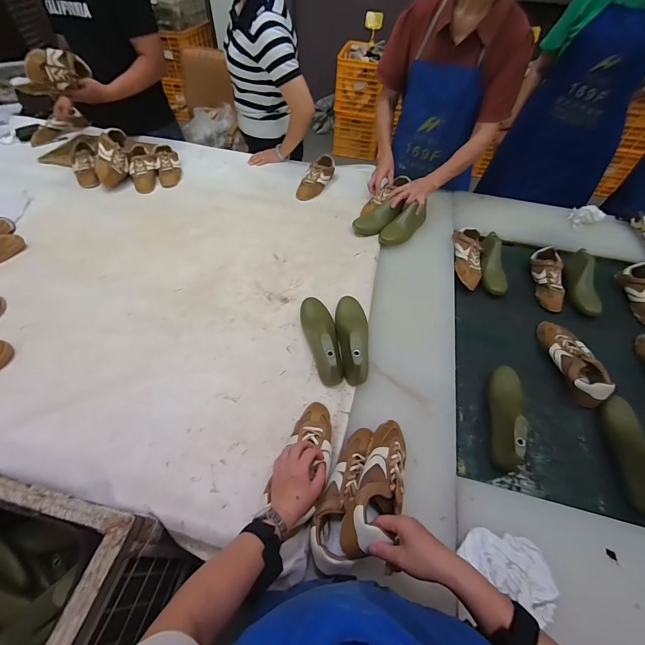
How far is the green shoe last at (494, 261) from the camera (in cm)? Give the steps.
Edges: (489, 232), (499, 296)
Actual size ≈ 20.3 cm
Size in pixels = √((499 - 489)² + (296 - 232)²) = 65 px
Focal length ≈ 320 px
Distance = focal length · actual size / size in pixels = 320 · 20.3 / 65 = 99.9 cm
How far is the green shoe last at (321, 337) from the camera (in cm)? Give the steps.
Edges: (309, 297), (336, 385)
Actual size ≈ 22.0 cm
Size in pixels = √((336 - 309)² + (385 - 297)²) = 92 px
Distance = focal length · actual size / size in pixels = 320 · 22.0 / 92 = 76.5 cm
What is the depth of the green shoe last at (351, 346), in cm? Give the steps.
Edges: (346, 296), (361, 384)
Actual size ≈ 21.6 cm
Size in pixels = √((361 - 346)² + (384 - 296)²) = 89 px
Distance = focal length · actual size / size in pixels = 320 · 21.6 / 89 = 77.7 cm
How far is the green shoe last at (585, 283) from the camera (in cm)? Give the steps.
Edges: (579, 249), (590, 317)
Actual size ≈ 21.4 cm
Size in pixels = √((590 - 579)² + (317 - 249)²) = 69 px
Distance = focal length · actual size / size in pixels = 320 · 21.4 / 69 = 99.2 cm
